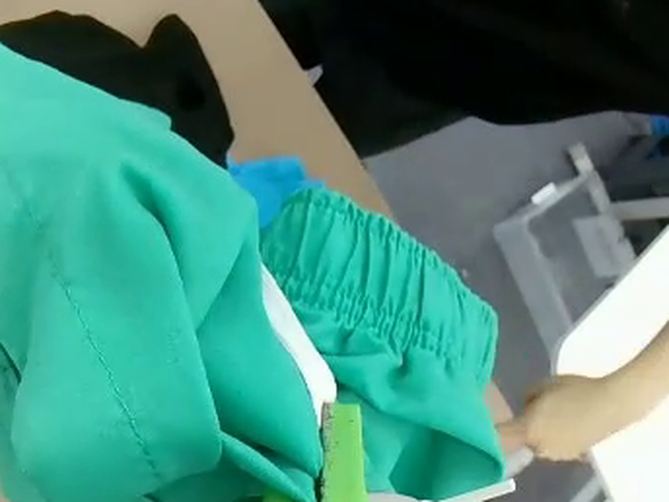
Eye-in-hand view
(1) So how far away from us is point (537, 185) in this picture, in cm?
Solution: approx. 209.8 cm
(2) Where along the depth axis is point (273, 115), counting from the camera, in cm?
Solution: approx. 79.2 cm
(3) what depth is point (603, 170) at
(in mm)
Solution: approx. 2243 mm
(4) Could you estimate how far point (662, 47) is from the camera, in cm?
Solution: approx. 57.1 cm
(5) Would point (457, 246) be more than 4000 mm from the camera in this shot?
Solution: no
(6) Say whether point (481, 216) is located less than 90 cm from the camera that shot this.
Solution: no
